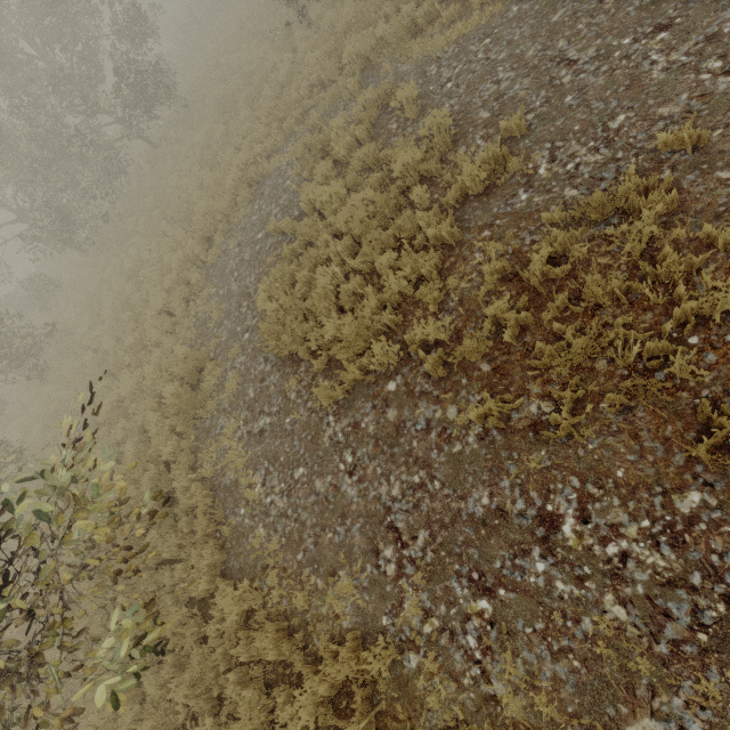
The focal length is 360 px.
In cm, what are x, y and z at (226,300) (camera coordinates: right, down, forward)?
(-385, -179, 1014)

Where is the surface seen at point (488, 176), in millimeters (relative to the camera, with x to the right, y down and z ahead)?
(2012, -3069, 5934)

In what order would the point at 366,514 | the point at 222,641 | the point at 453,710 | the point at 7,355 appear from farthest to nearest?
1. the point at 7,355
2. the point at 222,641
3. the point at 366,514
4. the point at 453,710

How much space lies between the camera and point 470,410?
467 cm

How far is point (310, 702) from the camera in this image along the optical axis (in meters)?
4.35

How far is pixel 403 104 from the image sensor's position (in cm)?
780

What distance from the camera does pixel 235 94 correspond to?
1567 centimetres

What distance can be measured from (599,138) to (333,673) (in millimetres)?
7753

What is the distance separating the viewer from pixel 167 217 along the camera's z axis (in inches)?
607

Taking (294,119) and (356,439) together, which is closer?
(356,439)

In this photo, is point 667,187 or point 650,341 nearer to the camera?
point 650,341

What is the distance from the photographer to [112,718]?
614cm

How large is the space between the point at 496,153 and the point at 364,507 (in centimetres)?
581

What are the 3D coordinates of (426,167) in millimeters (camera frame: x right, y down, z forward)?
(1138, -3689, 6805)

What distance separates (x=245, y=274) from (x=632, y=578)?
32.4 ft

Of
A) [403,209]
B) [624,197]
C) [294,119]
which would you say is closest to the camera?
[624,197]

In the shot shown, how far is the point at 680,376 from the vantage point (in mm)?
3635

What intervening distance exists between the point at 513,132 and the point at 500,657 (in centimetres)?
730

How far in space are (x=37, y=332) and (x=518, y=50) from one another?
20.6m

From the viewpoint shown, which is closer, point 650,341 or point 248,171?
point 650,341

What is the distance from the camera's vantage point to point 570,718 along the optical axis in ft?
10.5

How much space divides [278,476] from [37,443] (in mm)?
14715

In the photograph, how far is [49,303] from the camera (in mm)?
24891
